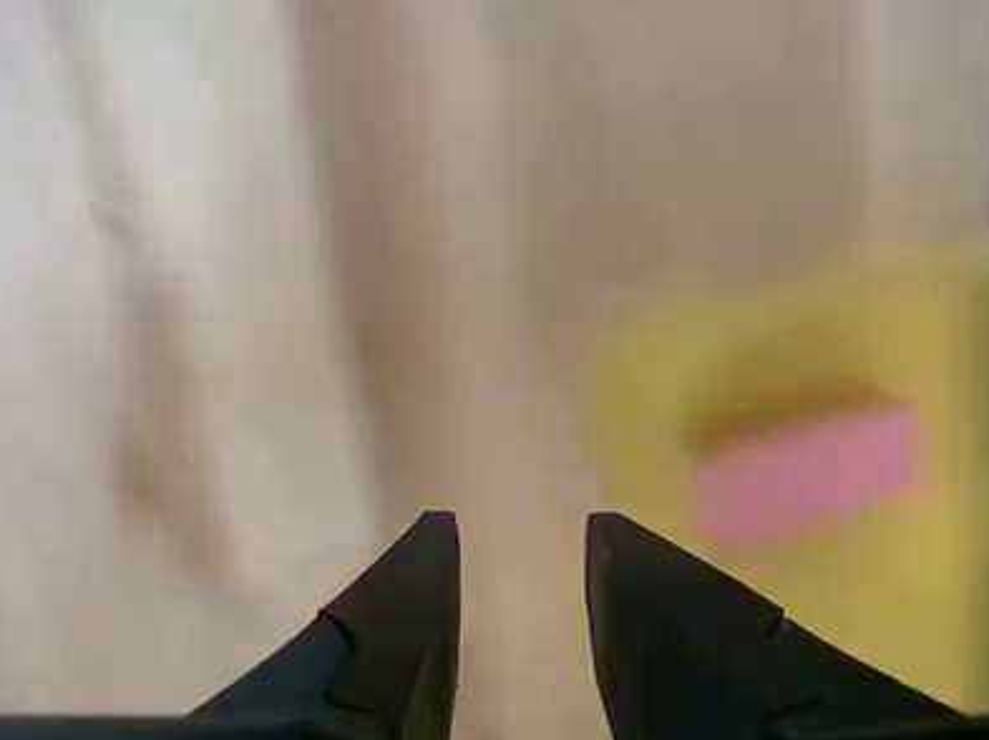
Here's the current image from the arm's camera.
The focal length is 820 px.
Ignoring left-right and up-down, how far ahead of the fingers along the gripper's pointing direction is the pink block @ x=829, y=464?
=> 0.103 metres
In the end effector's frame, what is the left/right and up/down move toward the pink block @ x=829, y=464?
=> 0.092 metres right; 0.029 metres down
